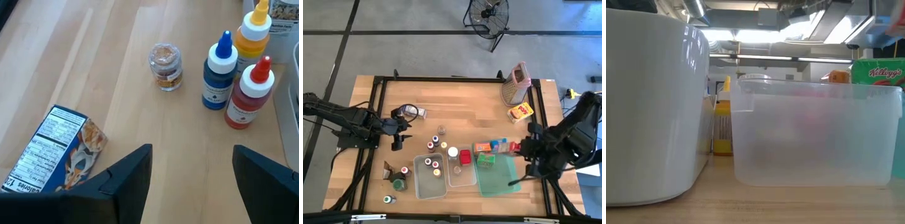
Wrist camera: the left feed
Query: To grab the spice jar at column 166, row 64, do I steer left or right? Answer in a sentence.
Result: Relative to the end effector, the spice jar at column 166, row 64 falls on the left.
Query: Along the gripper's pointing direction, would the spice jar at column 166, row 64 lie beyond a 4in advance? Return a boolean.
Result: True
